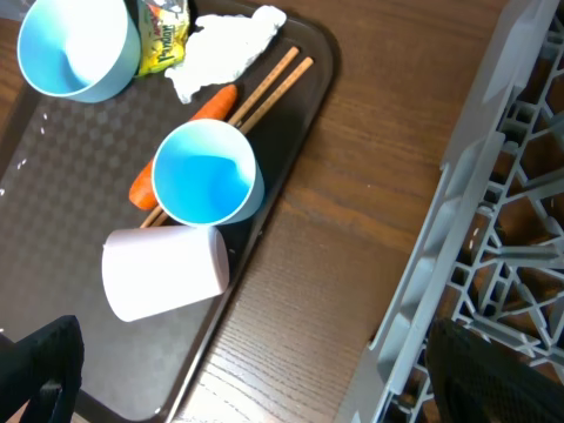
Check which of the surface at (122, 402) and the surface at (25, 357) is farther from the camera.
the surface at (122, 402)
Give me the direct distance from the surface at (122, 402) to the surface at (45, 178). Write numbers in words.
nine inches
Checking: how far is the surface at (116, 347) from my camera right now? Write numbers in words.
fourteen inches
